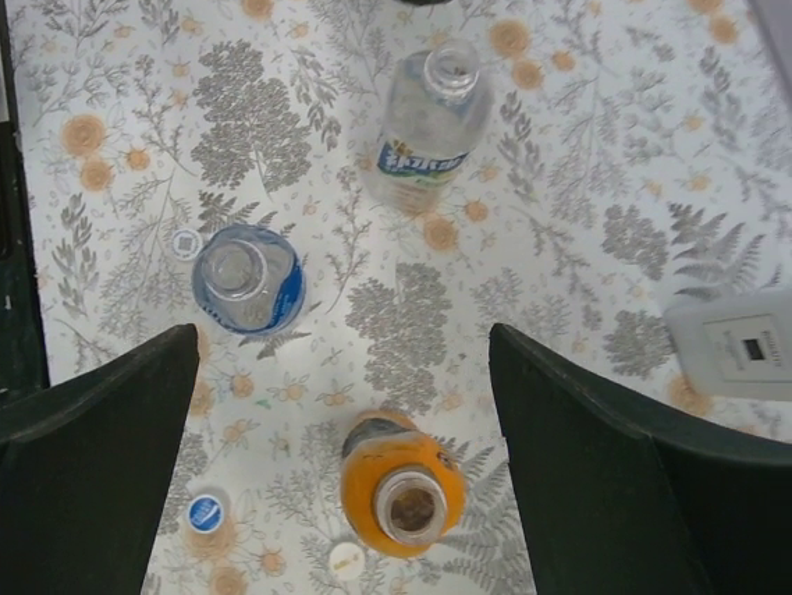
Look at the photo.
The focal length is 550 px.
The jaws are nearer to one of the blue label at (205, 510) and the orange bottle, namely the orange bottle.
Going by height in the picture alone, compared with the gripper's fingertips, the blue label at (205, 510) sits lower.
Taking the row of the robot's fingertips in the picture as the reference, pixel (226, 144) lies above it.
